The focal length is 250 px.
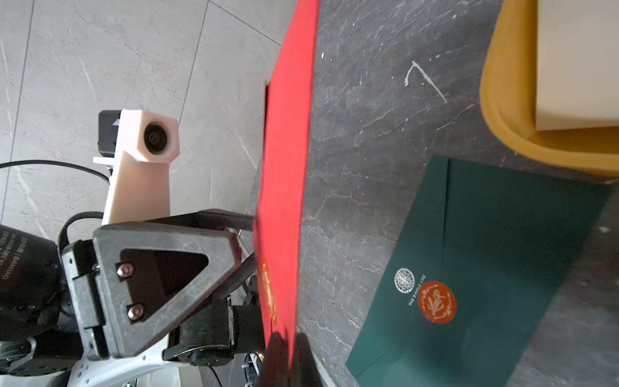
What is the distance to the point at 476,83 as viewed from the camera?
22.5cm

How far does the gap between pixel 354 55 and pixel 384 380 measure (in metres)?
0.37

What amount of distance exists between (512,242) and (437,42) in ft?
0.62

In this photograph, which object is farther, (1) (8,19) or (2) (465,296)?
(1) (8,19)

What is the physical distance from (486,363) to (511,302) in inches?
1.70

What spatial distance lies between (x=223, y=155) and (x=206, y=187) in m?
0.09

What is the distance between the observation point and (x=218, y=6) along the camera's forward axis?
0.54m

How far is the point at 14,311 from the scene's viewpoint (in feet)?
0.47

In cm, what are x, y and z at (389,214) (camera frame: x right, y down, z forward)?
(8.2, 2.1, 26.6)

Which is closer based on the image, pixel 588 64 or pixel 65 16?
pixel 588 64

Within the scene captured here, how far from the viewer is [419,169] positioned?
0.25 meters

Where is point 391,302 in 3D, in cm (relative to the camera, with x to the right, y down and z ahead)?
(7.7, 9.8, 24.5)

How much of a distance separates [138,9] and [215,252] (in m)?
0.57

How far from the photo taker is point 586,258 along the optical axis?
0.15 m

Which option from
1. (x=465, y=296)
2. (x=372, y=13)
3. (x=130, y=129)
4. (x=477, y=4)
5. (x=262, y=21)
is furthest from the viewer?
(x=262, y=21)

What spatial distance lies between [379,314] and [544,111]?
0.19m

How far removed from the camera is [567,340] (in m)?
0.15

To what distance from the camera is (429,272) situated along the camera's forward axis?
22.3cm

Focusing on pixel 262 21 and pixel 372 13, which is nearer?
pixel 372 13

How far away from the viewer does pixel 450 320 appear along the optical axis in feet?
0.66

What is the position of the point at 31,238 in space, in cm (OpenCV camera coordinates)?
(-19.0, 2.9, 15.8)

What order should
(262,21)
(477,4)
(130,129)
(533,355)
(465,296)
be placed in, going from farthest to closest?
1. (262,21)
2. (477,4)
3. (465,296)
4. (533,355)
5. (130,129)

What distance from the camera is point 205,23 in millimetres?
532
